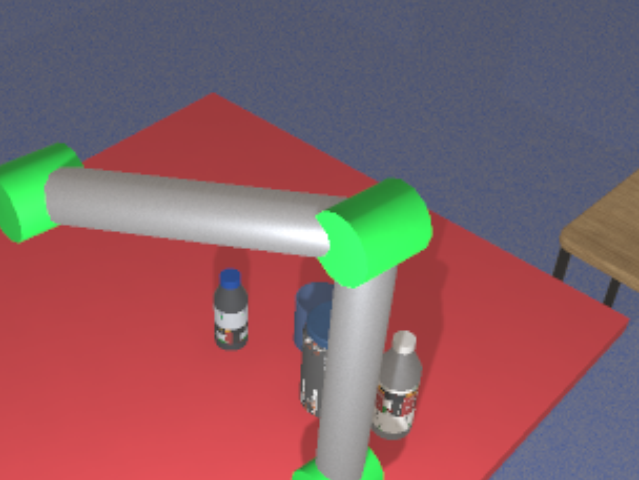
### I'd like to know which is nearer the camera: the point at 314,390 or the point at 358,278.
It's the point at 358,278.

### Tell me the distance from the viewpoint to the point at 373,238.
That's 85 cm.

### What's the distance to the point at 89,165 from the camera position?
Close to 180 cm.

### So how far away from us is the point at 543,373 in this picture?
The camera is 146 cm from the point at 543,373.

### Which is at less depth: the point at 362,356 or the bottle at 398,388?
The point at 362,356 is nearer the lens.

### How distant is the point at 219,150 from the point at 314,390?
I get 66 cm.

